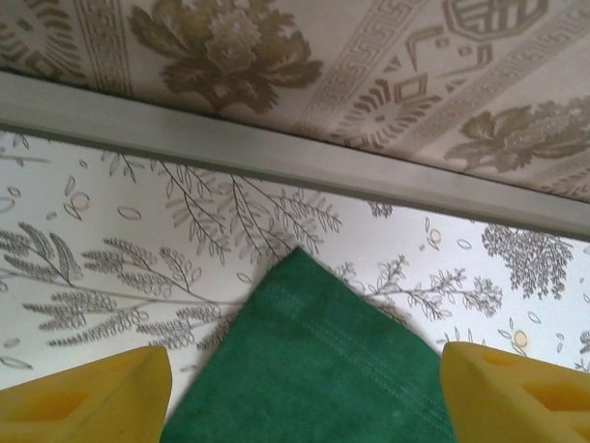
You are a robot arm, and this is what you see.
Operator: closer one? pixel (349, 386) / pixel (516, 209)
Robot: Looks like pixel (349, 386).
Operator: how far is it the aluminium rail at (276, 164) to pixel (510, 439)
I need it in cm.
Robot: ~13.5 centimeters
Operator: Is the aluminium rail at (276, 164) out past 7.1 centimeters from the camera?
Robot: Yes.
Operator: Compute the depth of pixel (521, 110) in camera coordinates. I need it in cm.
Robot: Estimated at 15.7 centimeters.
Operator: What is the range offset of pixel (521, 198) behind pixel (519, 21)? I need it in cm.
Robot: Pixel (521, 198) sits 9.8 centimeters further back.
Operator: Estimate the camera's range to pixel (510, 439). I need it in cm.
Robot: 6.4 centimeters or so.
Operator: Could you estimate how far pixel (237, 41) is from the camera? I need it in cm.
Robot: Depth: 13.1 centimeters.
